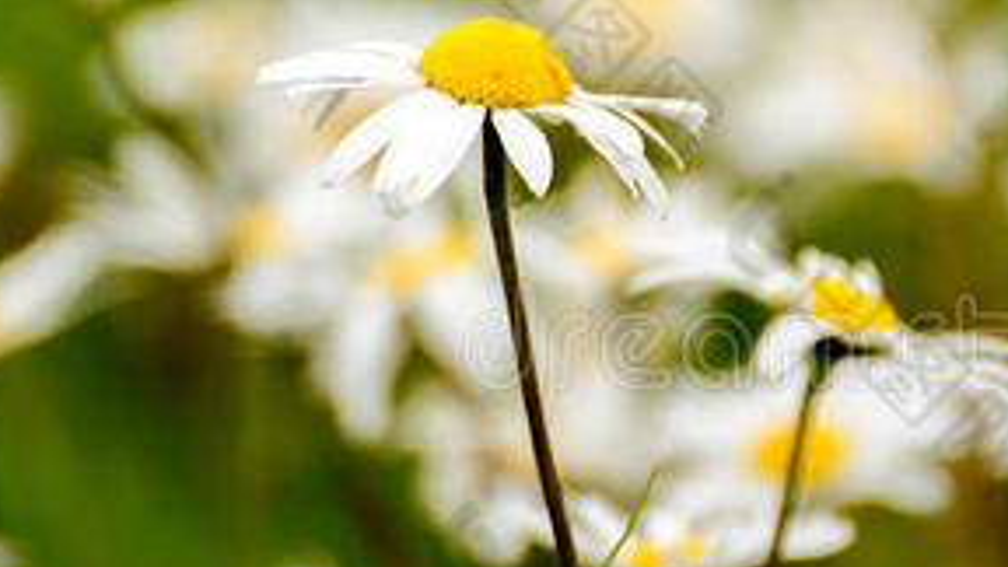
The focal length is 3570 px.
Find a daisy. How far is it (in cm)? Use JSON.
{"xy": [470, 103], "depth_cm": 24.3}
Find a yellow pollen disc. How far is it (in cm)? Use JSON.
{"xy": [495, 64], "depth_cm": 24.4}
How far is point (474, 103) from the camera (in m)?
0.242
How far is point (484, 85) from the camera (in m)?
0.243
